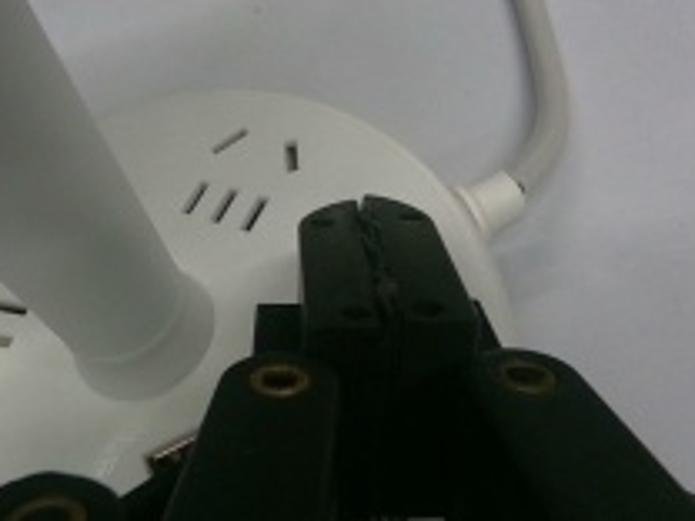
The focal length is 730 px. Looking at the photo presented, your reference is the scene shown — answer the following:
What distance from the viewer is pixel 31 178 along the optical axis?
80 mm

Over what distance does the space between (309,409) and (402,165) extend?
7.5 centimetres

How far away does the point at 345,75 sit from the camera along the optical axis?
190mm

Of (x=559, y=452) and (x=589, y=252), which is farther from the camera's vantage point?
(x=589, y=252)

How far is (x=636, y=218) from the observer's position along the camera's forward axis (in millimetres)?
154

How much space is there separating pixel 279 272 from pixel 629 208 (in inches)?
3.08

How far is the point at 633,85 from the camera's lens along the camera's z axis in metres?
0.174

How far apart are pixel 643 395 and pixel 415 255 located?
6.6cm

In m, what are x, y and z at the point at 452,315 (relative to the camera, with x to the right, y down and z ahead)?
(0.011, 0.006, 0.080)

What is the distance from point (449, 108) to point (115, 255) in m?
0.106

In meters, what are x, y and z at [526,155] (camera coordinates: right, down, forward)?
(0.040, -0.024, 0.166)

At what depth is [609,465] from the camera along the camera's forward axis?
0.063 metres

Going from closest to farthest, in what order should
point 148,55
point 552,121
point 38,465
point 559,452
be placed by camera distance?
point 559,452 < point 38,465 < point 552,121 < point 148,55

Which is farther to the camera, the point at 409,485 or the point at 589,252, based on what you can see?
the point at 589,252

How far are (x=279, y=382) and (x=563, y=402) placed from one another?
0.090 ft

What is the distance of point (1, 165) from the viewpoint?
0.250ft

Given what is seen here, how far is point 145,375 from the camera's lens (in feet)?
0.368

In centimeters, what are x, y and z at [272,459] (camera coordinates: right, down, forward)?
(-0.6, 1.7, 6.1)

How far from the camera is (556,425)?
0.068 metres

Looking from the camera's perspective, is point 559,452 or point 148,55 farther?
point 148,55

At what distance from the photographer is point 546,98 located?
0.571 ft

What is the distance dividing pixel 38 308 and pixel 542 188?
0.108m

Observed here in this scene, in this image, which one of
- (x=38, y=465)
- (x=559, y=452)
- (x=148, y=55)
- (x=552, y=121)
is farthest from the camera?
(x=148, y=55)
